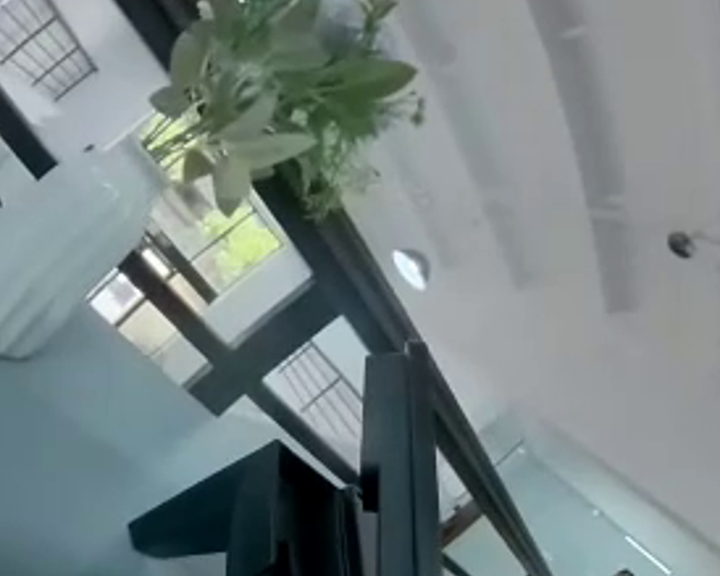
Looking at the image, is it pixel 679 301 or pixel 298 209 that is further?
pixel 679 301

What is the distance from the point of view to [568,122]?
3.070 m

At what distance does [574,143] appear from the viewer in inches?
123.78

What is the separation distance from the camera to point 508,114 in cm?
361.9

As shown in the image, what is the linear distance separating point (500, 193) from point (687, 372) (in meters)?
2.644

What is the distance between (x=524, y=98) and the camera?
132.92 inches

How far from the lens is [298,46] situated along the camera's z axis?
0.233m

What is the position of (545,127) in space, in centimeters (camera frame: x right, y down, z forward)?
(158.1, -149.6, 334.4)

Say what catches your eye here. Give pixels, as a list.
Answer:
- handset (398, 511)

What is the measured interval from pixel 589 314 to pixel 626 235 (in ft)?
3.359

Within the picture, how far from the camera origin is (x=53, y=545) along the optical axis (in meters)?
0.116

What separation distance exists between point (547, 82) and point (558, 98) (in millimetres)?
166

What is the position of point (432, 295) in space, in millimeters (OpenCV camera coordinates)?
(1011, 93, 5591)

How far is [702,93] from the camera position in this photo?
1.971 m

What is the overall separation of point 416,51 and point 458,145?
1.096 meters

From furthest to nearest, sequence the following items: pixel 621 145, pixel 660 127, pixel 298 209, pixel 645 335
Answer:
pixel 645 335
pixel 621 145
pixel 660 127
pixel 298 209

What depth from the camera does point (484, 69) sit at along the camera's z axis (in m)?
3.559

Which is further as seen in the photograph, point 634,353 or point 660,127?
point 634,353
